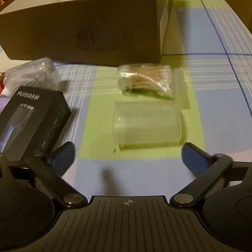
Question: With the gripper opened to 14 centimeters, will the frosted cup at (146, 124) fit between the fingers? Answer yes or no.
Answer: yes

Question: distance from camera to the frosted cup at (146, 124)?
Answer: 197 millimeters

